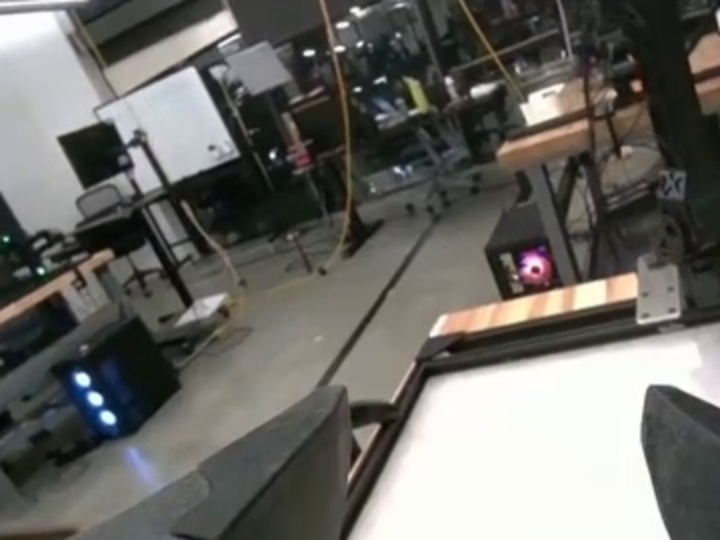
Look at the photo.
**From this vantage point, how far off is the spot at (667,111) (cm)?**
60.3 centimetres

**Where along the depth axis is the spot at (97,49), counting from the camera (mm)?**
5352 millimetres

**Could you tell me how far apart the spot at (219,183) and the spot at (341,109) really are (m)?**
1.074 metres

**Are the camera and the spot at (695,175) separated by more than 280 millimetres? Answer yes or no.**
Yes

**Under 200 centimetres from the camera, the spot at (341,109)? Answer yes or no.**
No

